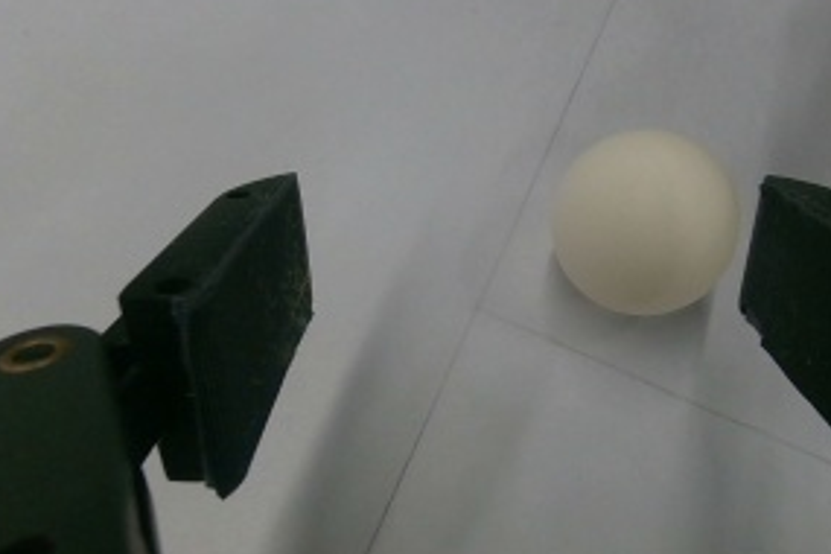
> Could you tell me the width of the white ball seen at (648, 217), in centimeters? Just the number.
3.7
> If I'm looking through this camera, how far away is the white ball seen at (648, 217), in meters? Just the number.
0.121
